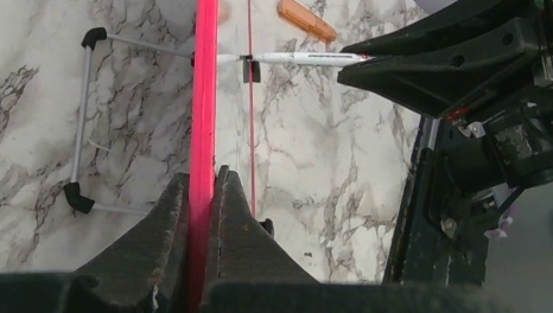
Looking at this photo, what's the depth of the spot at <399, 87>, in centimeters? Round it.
37 cm, roughly.
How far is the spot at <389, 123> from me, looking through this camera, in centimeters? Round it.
65 cm, roughly.
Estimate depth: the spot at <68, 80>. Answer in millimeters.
Looks like 381 mm.
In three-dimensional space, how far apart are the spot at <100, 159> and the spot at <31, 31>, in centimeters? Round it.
Just about 11 cm.
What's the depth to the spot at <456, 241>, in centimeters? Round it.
Depth: 63 cm.
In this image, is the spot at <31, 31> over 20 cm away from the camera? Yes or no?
Yes.
